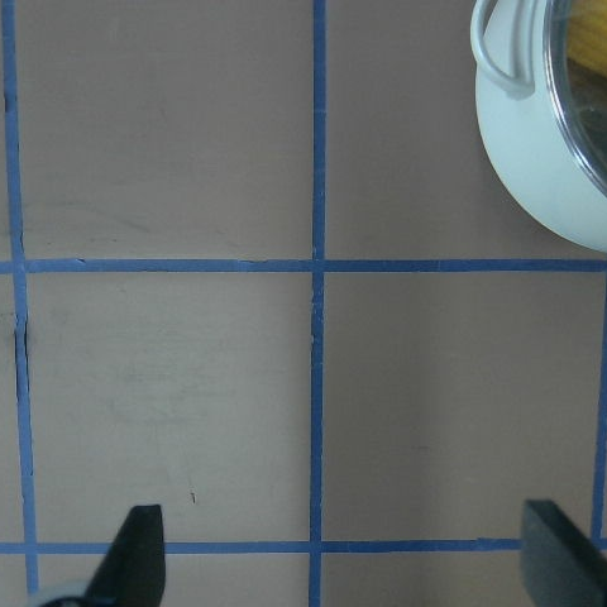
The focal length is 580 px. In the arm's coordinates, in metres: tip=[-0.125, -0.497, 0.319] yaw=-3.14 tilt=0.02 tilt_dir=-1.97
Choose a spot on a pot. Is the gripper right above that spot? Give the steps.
Pot: at (587, 152)
Spot straight below the gripper: (304, 341)
Gap right in the image ~ 0.158 m
Gap up in the image ~ 0.128 m
Image right, in the arm's axes = (cos(yaw), sin(yaw)) = (cos(-3.14), sin(-3.14)) = (-1.000, -0.002)
Image up, in the arm's axes = (-sin(yaw), cos(yaw)) = (0.002, -1.000)
Move = gap right * image right + gap up * image up = 0.158 * (-1.000, -0.002) + 0.128 * (0.002, -1.000) = (-0.158, -0.128) m
Goal = tip + move = (-0.125, -0.497) + (-0.158, -0.128) = (-0.283, -0.625) m
Distance to move = sqrt((-0.158)**2 + (-0.128)**2) = 0.203 m
Lined up (within 0.02 m)? 0.203 >= 0.02, so no
